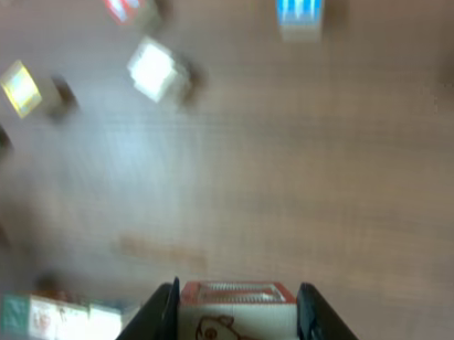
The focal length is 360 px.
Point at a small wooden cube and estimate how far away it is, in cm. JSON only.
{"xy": [31, 92], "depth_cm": 31.3}
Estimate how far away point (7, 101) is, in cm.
35.8
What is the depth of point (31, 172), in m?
0.343
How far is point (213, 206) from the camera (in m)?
0.288
